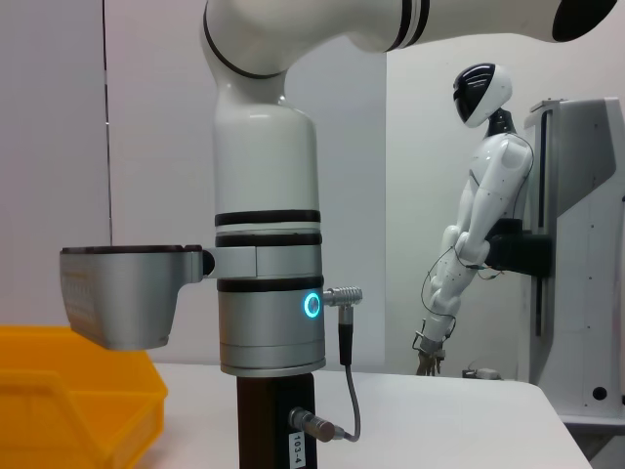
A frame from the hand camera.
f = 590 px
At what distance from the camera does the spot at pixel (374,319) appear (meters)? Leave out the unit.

0.82

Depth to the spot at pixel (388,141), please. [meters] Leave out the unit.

2.50

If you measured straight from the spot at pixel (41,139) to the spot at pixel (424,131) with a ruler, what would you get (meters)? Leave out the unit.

1.85

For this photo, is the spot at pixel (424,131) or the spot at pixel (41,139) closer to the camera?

spot at pixel (41,139)

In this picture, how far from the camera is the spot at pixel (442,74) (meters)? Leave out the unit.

2.44

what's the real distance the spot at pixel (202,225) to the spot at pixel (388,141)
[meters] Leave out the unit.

1.76

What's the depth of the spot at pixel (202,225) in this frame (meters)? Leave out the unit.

0.86

